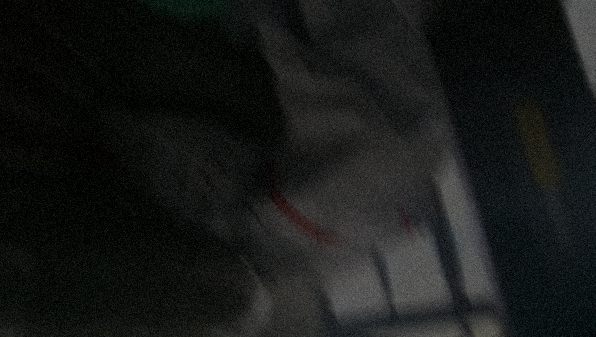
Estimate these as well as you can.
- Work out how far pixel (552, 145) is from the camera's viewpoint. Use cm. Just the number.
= 31.4
